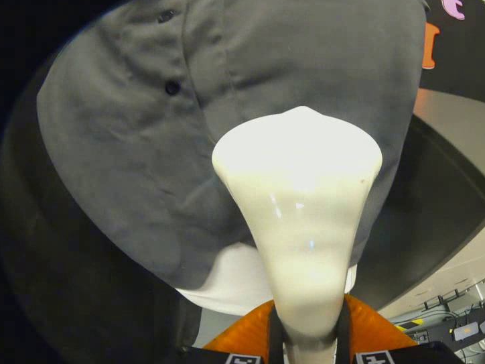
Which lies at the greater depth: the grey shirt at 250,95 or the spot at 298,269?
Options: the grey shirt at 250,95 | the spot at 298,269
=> the grey shirt at 250,95
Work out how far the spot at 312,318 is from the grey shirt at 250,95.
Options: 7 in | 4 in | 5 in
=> 7 in
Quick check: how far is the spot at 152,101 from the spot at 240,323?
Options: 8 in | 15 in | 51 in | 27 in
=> 8 in
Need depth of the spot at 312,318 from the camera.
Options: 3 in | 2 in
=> 3 in
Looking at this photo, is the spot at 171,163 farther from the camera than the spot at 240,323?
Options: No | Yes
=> Yes
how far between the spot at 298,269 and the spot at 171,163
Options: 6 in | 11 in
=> 6 in
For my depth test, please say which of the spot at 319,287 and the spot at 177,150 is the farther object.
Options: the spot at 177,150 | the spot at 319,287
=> the spot at 177,150
